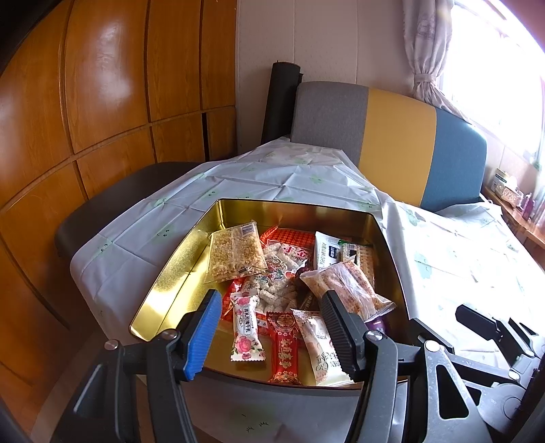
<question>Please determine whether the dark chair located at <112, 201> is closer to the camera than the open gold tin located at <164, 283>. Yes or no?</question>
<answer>no</answer>
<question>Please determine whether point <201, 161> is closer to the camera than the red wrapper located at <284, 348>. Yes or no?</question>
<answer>no</answer>
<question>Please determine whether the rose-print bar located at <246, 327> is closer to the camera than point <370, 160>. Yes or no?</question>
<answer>yes</answer>
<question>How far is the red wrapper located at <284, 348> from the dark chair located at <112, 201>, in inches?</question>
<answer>24.5 inches</answer>
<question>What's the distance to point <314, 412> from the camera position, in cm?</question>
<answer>14.5 centimeters</answer>
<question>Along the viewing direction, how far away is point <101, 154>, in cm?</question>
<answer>54.3 centimeters</answer>
